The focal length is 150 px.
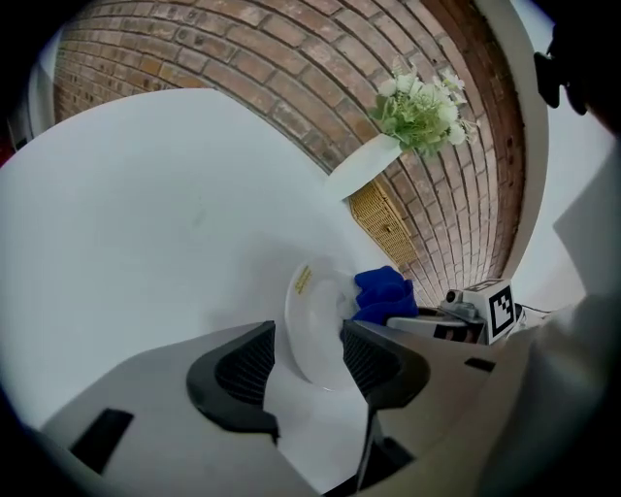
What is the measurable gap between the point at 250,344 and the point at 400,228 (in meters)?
0.428

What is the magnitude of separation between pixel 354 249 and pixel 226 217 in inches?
9.69

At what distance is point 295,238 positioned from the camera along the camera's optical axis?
0.193m

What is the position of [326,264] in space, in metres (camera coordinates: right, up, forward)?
(0.023, -0.019, 0.212)

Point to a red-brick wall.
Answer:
[194,49]

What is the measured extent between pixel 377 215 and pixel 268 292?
0.331 metres

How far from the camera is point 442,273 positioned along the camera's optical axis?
29.06 inches

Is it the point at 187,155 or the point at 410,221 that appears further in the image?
the point at 410,221

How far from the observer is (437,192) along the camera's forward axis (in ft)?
1.287

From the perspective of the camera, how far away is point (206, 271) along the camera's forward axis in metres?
0.104

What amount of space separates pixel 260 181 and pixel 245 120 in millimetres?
195

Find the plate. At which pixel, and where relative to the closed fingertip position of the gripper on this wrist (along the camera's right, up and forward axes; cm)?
(316, 329), offset (-0.1, -3.3, 4.1)

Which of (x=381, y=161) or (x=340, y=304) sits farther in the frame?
(x=381, y=161)

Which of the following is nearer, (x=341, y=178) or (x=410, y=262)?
(x=341, y=178)

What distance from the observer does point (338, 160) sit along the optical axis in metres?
0.374

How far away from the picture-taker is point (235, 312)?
4.23 inches

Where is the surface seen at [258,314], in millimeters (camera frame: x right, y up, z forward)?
(-46, -56, 120)

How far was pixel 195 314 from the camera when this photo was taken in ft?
0.282

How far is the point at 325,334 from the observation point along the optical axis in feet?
0.508
